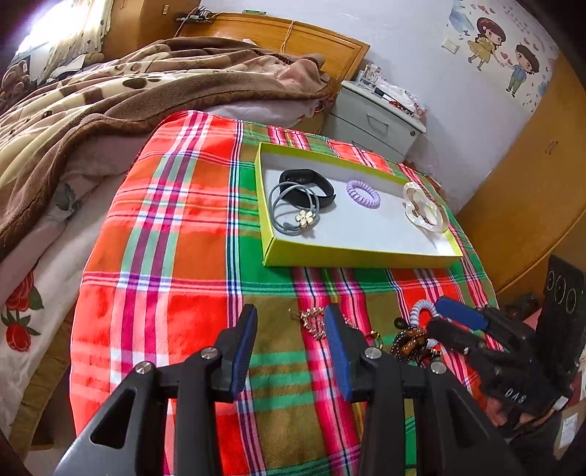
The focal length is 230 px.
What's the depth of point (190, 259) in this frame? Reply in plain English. The distance from the camera to point (190, 259) is 16.0 cm.
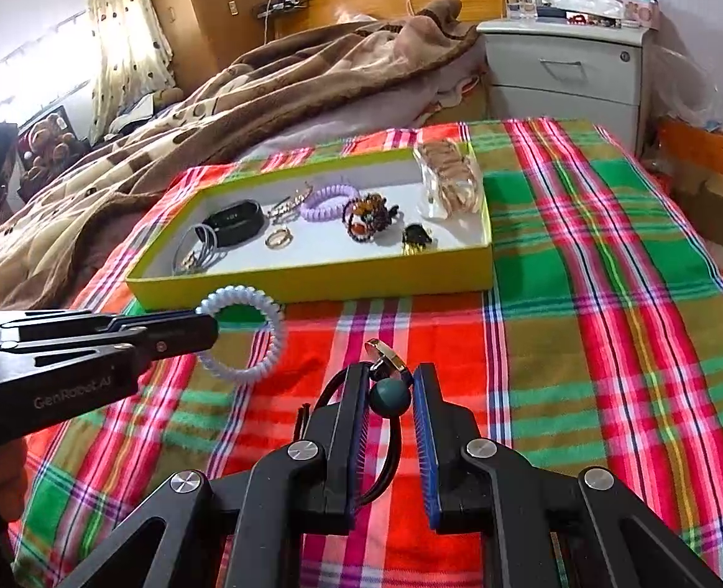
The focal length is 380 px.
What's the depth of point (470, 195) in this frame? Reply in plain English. The distance from the camera to point (470, 195) is 23.2 cm.
